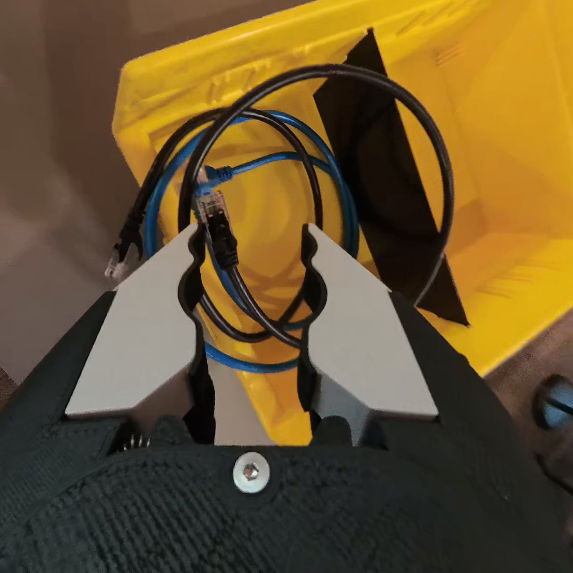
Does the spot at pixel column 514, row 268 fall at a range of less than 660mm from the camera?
Yes
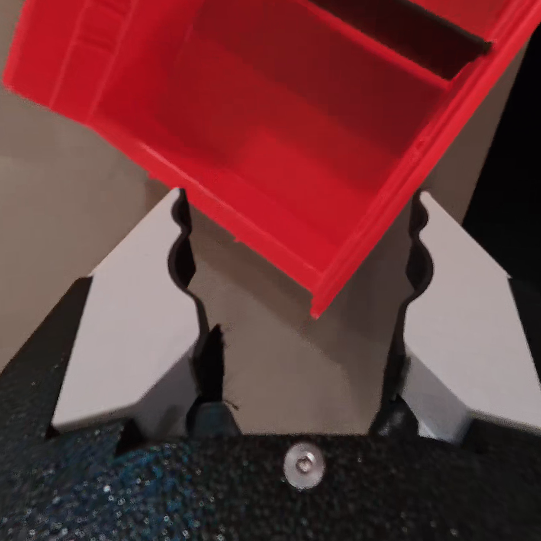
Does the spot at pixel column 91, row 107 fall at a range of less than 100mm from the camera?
No
